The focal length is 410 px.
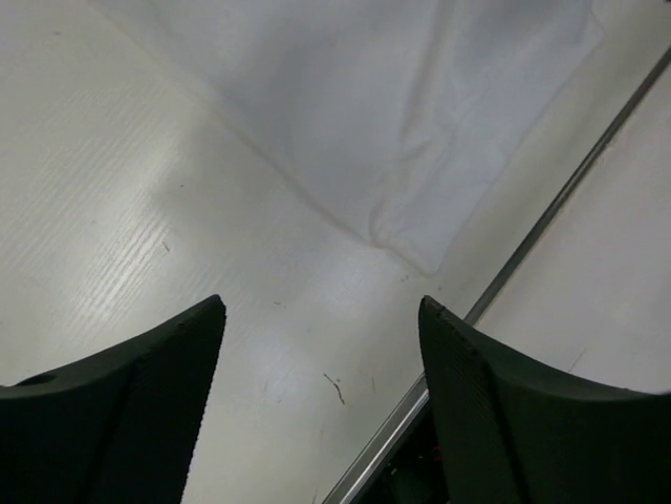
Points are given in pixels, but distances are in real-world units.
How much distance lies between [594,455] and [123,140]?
33.0 centimetres

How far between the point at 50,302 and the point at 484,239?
38.0 cm

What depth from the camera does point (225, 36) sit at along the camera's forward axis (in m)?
0.303

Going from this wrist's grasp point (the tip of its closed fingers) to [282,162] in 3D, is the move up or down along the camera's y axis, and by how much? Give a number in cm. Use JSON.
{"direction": "up", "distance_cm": 9.3}

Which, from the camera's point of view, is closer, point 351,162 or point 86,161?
point 86,161

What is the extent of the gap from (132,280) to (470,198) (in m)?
0.305

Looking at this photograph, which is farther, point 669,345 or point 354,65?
point 669,345

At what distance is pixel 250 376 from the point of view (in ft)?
1.201

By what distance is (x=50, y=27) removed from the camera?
0.273 m

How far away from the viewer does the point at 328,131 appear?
33.9 centimetres

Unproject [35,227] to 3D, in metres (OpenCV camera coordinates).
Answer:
(-0.217, -0.021, 0.295)

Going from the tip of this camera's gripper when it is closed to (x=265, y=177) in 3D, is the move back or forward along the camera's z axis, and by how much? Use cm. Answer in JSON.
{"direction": "forward", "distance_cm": 18.4}

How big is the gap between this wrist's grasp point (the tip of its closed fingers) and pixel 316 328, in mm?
230

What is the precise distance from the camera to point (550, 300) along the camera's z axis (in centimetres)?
44.1

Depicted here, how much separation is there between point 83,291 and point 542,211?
1.398 ft

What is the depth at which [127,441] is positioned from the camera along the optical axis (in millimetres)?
82

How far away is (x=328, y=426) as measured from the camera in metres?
0.401

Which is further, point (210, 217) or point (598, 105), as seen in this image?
point (598, 105)

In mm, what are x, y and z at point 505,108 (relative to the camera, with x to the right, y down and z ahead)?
(159, -137, 382)

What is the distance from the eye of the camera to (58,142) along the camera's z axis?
0.288 m

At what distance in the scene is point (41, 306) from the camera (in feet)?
1.005

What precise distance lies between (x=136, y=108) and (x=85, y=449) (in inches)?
11.33

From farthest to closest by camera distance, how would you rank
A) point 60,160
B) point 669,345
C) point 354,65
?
point 669,345 → point 354,65 → point 60,160

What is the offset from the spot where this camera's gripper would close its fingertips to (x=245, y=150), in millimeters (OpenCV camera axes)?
(-65, -100, 176)

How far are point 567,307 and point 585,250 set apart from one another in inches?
2.54

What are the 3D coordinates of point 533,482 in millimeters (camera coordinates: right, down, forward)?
(32, 37, 66)

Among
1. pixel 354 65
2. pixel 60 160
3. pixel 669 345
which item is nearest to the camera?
pixel 60 160
